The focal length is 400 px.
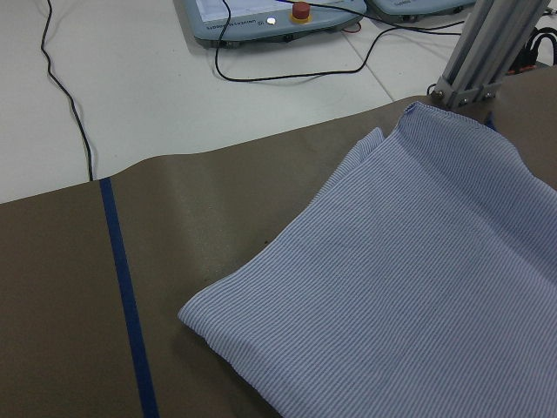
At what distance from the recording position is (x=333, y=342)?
305 mm

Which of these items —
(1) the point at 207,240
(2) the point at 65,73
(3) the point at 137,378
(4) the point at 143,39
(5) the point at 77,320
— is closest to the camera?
(3) the point at 137,378

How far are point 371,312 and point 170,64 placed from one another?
50.3 cm

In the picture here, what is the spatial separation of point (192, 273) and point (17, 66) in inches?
20.11

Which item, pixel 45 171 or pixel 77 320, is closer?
pixel 77 320

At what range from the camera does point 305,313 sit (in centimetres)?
31.2

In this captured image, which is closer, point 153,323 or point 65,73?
point 153,323

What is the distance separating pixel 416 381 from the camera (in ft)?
0.965

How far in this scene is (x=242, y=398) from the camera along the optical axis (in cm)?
28.4

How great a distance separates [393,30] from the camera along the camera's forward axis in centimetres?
70.9

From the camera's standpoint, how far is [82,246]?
0.341 meters

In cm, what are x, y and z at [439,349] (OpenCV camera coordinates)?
(12.2, 10.5, 30.7)

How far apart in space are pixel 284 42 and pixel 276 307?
51.0cm

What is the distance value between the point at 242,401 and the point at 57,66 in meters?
0.581

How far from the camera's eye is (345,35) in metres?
0.695

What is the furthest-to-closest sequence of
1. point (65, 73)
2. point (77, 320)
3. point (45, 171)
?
point (65, 73)
point (45, 171)
point (77, 320)

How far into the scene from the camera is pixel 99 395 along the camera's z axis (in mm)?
280

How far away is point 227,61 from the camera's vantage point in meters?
0.645

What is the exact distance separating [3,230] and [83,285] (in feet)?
0.306

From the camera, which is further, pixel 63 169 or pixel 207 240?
pixel 63 169

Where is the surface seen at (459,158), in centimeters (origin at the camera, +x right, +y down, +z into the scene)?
(17.4, -5.0, 38.9)

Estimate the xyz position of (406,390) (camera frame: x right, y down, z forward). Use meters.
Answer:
(0.091, 0.129, 0.290)

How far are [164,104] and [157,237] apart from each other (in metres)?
0.302
